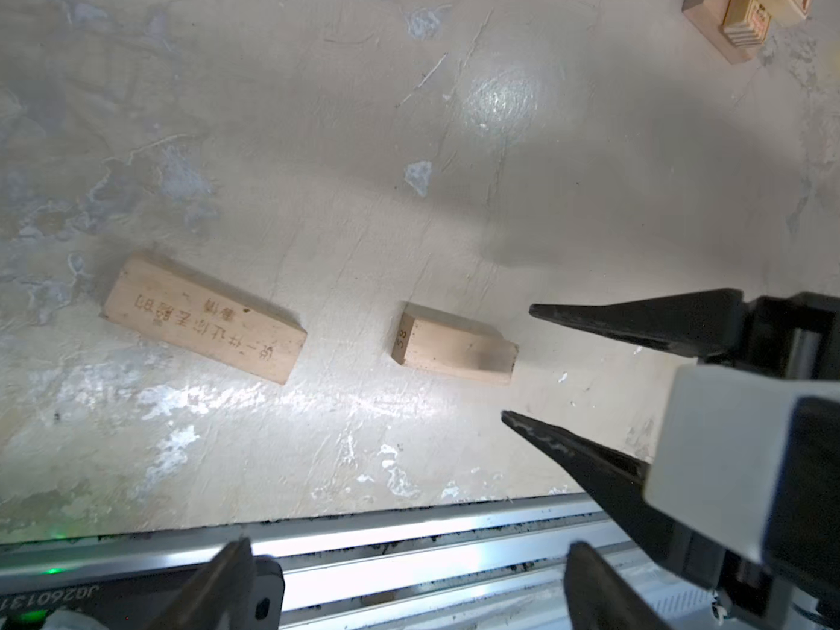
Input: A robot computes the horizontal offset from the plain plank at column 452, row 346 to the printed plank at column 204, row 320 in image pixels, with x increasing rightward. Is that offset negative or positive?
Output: negative
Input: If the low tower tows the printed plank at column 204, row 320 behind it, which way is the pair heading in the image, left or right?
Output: right
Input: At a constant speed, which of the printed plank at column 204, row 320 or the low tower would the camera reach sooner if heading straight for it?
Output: the printed plank
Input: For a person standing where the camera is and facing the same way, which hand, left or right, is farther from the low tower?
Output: left
